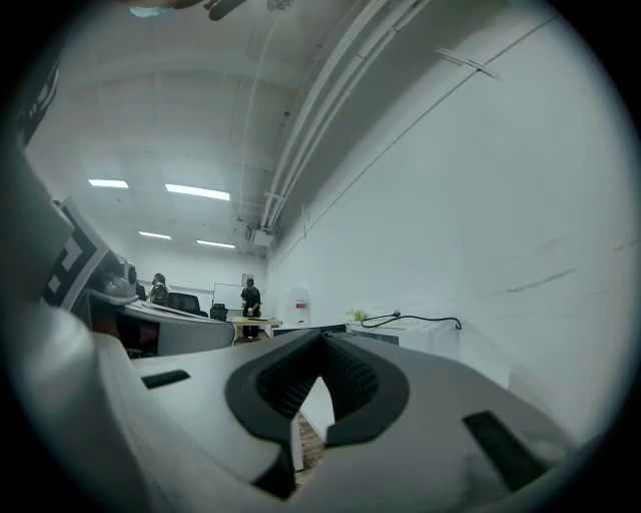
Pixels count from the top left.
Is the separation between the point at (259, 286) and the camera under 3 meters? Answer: no
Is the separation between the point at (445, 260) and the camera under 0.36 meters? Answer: no
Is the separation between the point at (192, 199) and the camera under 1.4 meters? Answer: no
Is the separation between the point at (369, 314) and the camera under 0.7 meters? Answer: no
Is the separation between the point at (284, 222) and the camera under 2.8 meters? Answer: no
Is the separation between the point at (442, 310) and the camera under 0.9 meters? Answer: yes
